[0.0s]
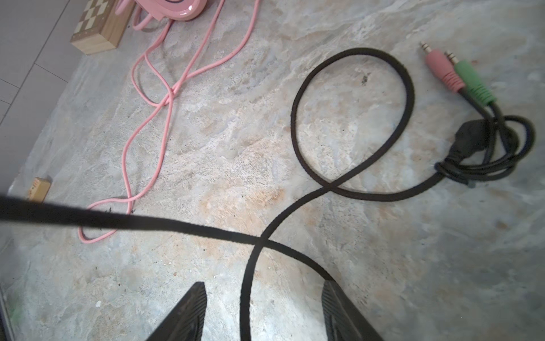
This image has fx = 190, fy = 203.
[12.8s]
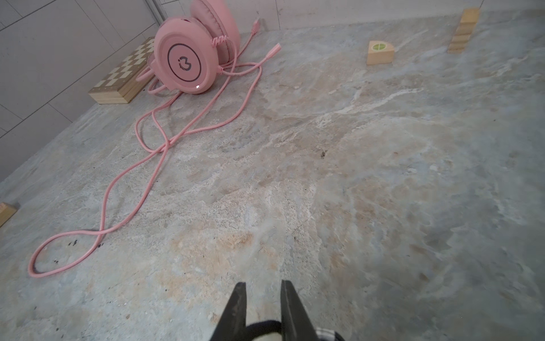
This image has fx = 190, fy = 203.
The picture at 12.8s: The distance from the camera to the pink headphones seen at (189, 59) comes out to 12.0 in.
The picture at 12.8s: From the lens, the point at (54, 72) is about 18.2 in away.
